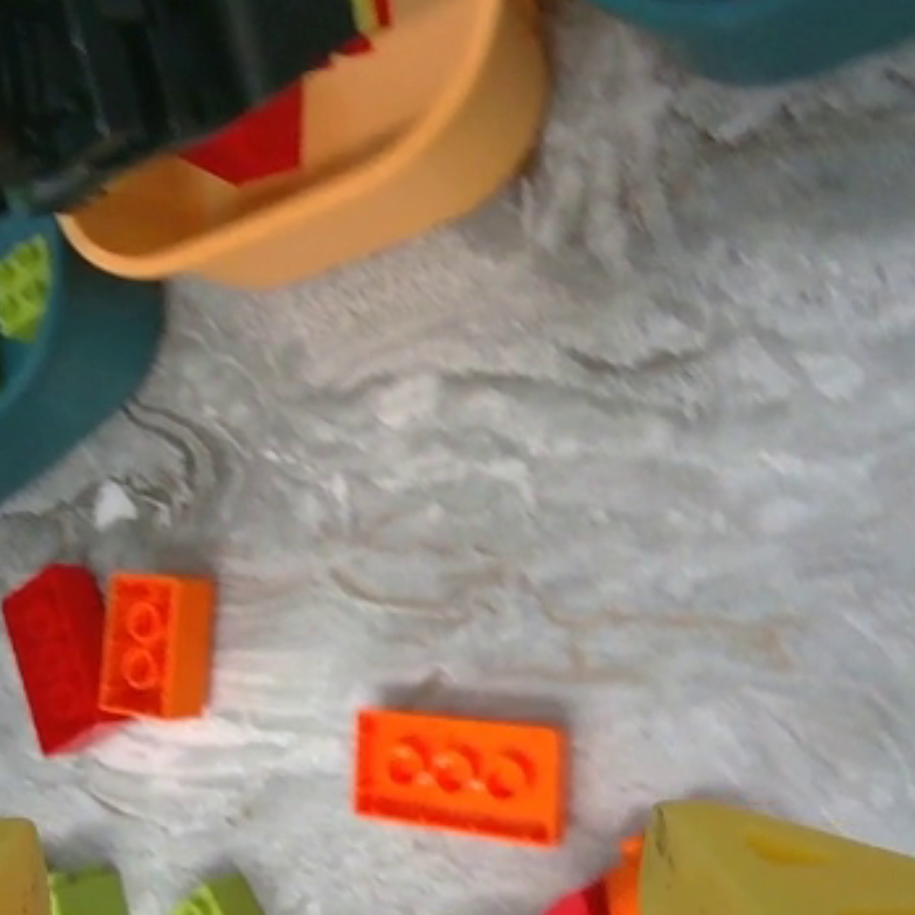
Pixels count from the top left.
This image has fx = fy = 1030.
Q1. If you kept only the pixel columns with index below width / 2, would the red brick at pixel 51,654 still be visible?
A1. Yes.

Q2. Quick one: tapping the red brick at pixel 51,654 to move it nearer the orange flat brick at pixel 462,774. left or right side, as seen in the image?
A2. Left.

